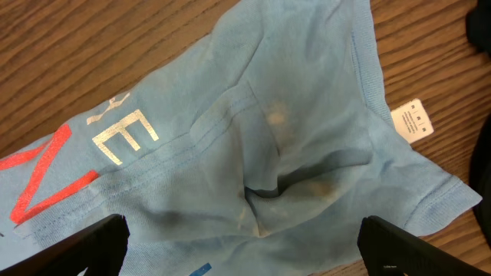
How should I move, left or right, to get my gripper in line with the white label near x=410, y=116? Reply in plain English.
In the photo, the white label near x=410, y=116 is found to the right of the gripper.
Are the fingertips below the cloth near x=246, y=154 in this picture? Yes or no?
Yes.
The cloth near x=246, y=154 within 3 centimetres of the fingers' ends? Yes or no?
no
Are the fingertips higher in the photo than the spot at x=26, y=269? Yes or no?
Yes.
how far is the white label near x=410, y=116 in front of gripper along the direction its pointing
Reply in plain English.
The forward distance from the fingertips along the gripper's pointing direction to the white label near x=410, y=116 is 8.9 centimetres.
